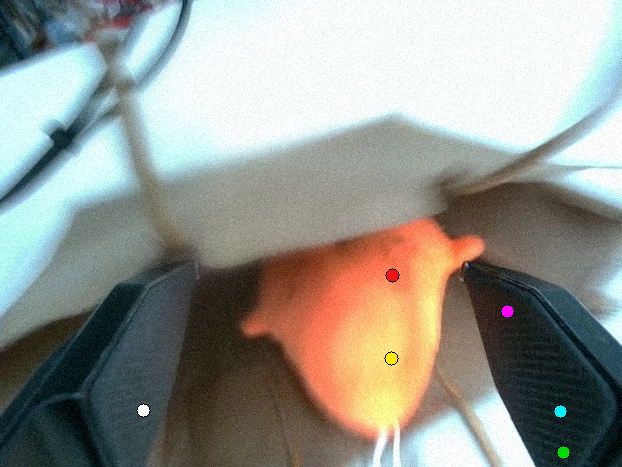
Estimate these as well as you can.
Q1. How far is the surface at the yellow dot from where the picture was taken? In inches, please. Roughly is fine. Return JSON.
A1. {"value_in": 5}

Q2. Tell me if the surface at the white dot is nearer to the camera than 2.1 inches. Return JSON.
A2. {"value": false}

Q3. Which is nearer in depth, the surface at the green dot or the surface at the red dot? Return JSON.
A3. {"value": "surface at the green dot"}

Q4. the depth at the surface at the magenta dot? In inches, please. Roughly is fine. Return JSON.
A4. {"value_in": 3}

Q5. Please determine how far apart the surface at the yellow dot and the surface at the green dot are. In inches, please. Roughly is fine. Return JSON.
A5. {"value_in": 3}

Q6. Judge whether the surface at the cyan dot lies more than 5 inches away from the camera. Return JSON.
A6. {"value": false}

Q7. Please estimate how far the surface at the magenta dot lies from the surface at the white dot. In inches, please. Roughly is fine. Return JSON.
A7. {"value_in": 3}

